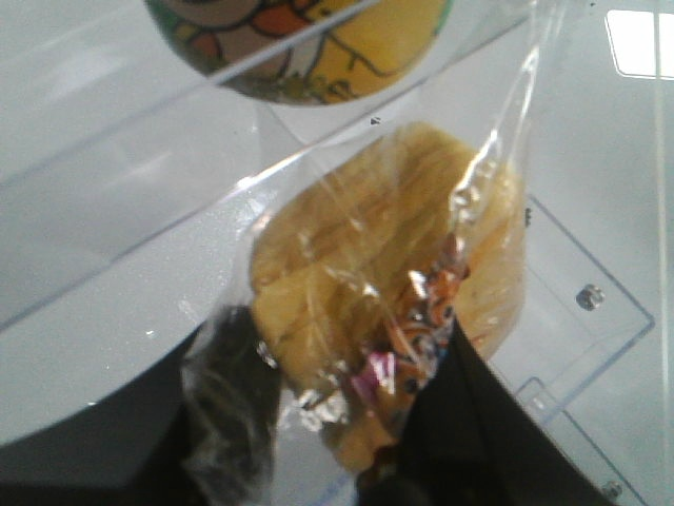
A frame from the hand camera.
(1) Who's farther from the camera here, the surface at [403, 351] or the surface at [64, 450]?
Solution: the surface at [403, 351]
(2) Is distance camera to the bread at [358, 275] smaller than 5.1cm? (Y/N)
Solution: N
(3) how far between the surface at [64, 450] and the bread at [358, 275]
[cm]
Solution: approximately 6cm
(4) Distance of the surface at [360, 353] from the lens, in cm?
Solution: approximately 9cm
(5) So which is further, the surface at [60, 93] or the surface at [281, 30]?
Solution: the surface at [60, 93]
